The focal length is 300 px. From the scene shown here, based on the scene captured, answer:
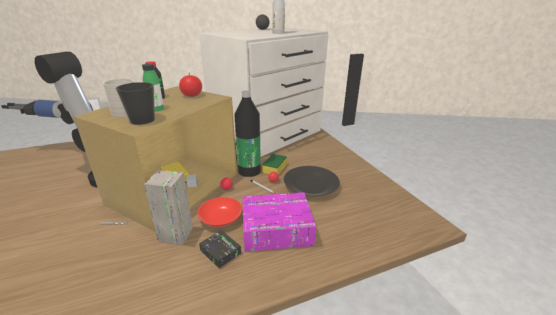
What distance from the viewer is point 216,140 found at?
1093 millimetres

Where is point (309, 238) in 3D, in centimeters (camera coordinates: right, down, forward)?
(8.5, 21.5, 78.7)

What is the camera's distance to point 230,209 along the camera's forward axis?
3.037ft

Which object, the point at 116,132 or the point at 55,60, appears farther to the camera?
the point at 55,60

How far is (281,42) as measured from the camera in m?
1.091

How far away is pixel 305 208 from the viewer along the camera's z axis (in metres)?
0.836

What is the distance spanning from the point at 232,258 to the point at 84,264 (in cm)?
36.8

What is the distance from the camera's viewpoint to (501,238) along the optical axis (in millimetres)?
1835

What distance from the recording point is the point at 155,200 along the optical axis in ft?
2.427

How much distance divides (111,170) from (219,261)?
1.322 ft

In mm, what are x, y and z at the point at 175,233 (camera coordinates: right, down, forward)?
(-272, 203, 785)

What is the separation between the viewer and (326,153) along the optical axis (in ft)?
4.187

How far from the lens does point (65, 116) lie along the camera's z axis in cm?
114.9

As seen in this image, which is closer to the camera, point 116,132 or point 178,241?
point 116,132

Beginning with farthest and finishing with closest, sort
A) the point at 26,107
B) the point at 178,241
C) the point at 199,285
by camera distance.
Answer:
1. the point at 26,107
2. the point at 178,241
3. the point at 199,285

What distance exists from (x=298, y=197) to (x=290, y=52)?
0.583 meters

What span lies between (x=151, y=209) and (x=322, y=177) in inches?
23.53

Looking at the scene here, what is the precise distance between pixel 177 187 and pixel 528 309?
1.727 m

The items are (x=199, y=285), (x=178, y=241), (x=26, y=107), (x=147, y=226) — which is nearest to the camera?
(x=199, y=285)

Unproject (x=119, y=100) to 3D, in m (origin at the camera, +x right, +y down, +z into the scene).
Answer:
(-0.424, -0.153, 0.790)

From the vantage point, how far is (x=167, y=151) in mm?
1128

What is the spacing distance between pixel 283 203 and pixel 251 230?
141 millimetres

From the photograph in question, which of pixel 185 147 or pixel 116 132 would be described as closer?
pixel 116 132
